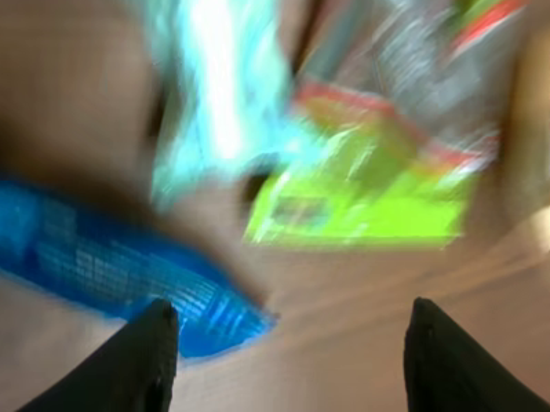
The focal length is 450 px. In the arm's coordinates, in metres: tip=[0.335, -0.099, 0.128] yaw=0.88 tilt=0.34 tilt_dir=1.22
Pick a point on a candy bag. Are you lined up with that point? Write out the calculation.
Candy bag: pixel (404, 73)
Spot straight below the gripper: (205, 161)
Gap right in the picture ≈ 0.089 m
Gap up in the picture ≈ 0.036 m
Picture right, in the arm's axes = (cos(yaw), sin(yaw)) = (cos(0.88), sin(0.88)) = (0.637, 0.771)
Picture up, in the arm's axes = (-sin(yaw), cos(yaw)) = (-0.771, 0.637)
Move = gap right × picture right + gap up × picture up = 0.089 × (0.637, 0.771) + 0.036 × (-0.771, 0.637) = (0.029, 0.092) m
New position = tip + move = (0.335, -0.099) + (0.029, 0.092) = (0.364, -0.007) m
Length of the move = √(0.029² + 0.092²) = 0.096 m
Lined up (within 0.02 m)? 0.096 ≥ 0.02, so no
